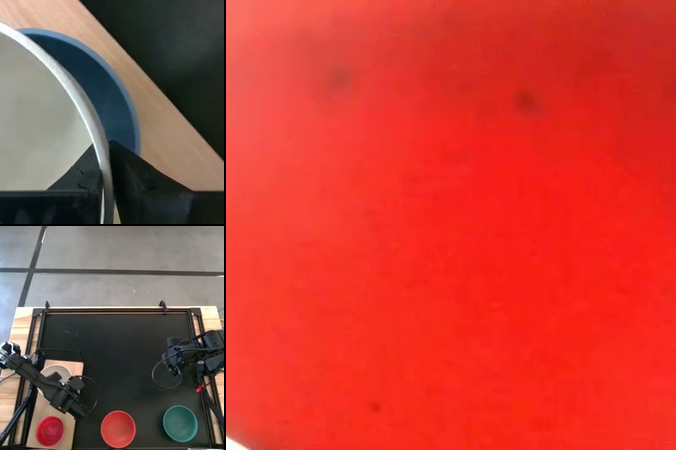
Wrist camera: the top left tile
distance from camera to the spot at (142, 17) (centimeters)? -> About 21.5 cm.
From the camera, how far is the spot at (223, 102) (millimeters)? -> About 225 mm.
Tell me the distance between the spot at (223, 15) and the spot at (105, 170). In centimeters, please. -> About 20.3 cm.
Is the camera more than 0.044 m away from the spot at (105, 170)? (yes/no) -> Yes.
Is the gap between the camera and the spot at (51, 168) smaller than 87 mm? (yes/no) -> No.
